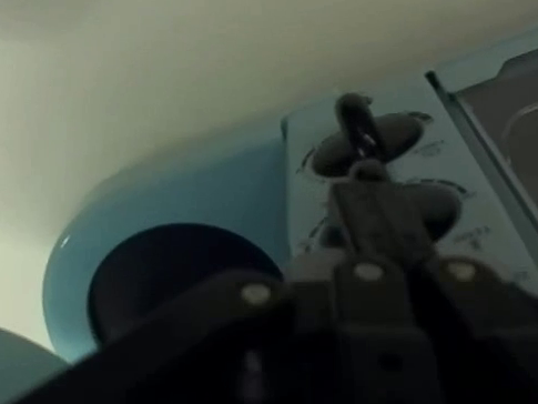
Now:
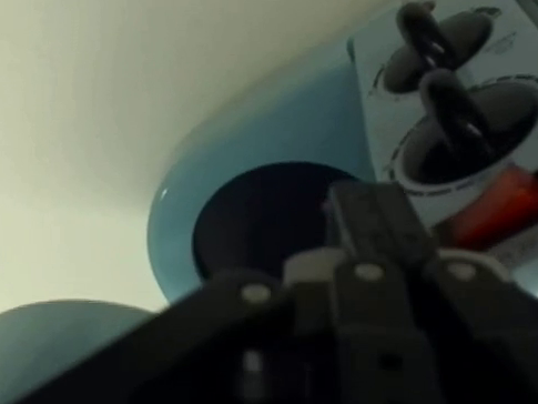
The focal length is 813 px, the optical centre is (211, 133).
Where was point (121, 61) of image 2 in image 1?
[78, 162]
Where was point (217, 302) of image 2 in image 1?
on the gripper
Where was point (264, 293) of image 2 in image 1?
on the gripper
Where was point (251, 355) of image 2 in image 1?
on the gripper
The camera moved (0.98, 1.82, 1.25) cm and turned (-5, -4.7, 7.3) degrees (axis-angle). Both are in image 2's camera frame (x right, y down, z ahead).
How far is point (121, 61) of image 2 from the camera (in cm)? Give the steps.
In image 1: (78, 162)
Lens distortion: small
Corrected for the turn = (78, 162) rotated by (5, 4.7, -7.3) degrees = (146, 104)
Shift in y = 104 − 61 = 43 px
Pixels from centre = 104 − 133 = -29 px
Depth = (focal length × move down − pixels from centre × move ahead) / shift = (813 × 1.82 − (-29) × 1.25) / 43 = (1479.66 − (-36.25)) / 43 = 1515.91 / 43 = 35.3 cm
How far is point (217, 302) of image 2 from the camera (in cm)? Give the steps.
In image 1: it moves with the camera, so can't triangulate
Depth by eye ≈ 11.8 cm
